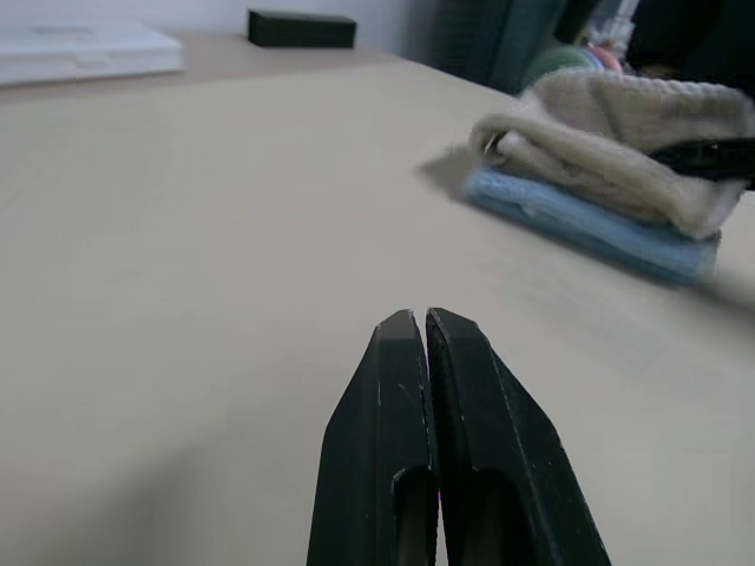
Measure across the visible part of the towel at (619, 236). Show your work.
Real size ≈ 16.2 cm
Edges: (464, 188), (713, 265)
Apparent size = sqrt((713 - 464)^2 + (265 - 188)^2) = 261 px
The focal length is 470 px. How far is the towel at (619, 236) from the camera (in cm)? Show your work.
Depth = focal length * real size / apparent size = 470 * 16.2 / 261 = 29.2 cm
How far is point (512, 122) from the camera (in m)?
0.30
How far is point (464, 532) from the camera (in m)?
0.06
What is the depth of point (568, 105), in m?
0.34
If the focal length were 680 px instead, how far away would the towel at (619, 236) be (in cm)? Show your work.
Depth = focal length * real size / apparent size = 680 * 16.2 / 261 = 42.2 cm
